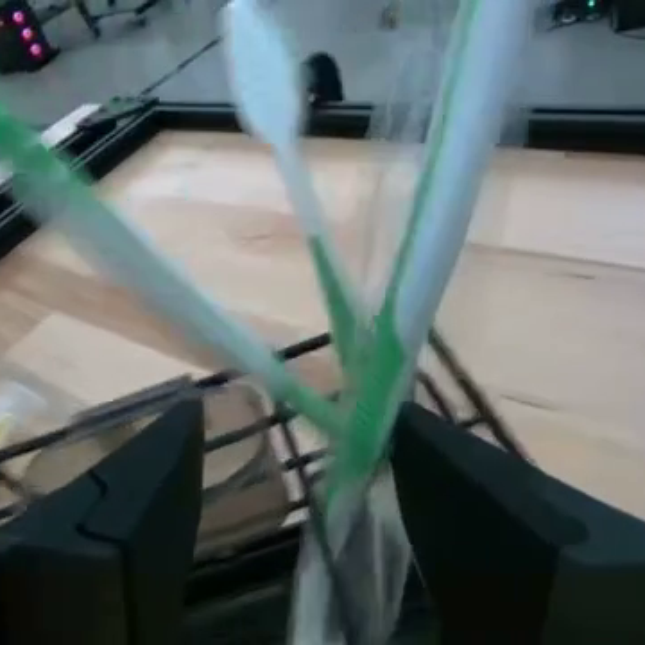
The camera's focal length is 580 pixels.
Point the gripper at the toothbrush seen at <267, 92>: going by the camera picture, up or down?

Up

Would the gripper still be short of the toothbrush seen at <267, 92> after advancing 98 mm in the direction it points?

No

